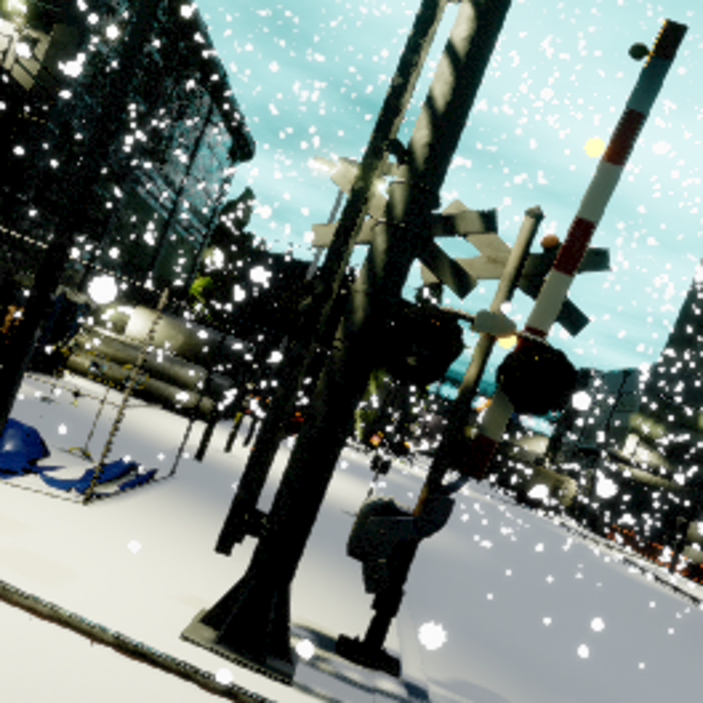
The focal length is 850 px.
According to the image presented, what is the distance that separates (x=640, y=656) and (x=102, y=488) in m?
12.6

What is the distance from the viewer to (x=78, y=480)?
11937mm

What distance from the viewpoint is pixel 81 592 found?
752 centimetres

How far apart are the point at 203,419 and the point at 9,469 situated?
2176 centimetres

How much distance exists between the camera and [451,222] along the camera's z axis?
8.77m

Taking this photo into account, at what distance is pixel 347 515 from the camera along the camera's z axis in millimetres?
20973

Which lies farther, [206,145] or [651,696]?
[206,145]

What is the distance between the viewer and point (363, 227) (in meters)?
8.77

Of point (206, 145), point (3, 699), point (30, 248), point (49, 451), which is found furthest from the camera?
point (206, 145)

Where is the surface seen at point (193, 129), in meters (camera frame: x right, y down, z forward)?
(-7.92, -10.73, 40.48)

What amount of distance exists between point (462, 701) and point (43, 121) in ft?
70.7

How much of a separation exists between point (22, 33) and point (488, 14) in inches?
866

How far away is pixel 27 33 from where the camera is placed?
2326 centimetres

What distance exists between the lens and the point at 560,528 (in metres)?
63.5

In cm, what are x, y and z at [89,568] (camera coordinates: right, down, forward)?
(-270, 220, 831)

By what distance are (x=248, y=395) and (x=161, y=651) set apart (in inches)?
1593

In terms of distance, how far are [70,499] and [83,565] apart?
2.65m

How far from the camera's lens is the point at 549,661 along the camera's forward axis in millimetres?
14712

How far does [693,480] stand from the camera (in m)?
74.2

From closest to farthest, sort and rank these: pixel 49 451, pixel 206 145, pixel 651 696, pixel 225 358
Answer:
pixel 49 451 < pixel 651 696 < pixel 225 358 < pixel 206 145

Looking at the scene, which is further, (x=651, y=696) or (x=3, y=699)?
(x=651, y=696)

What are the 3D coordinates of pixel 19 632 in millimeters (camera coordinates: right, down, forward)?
(-2515, 2117, 6081)
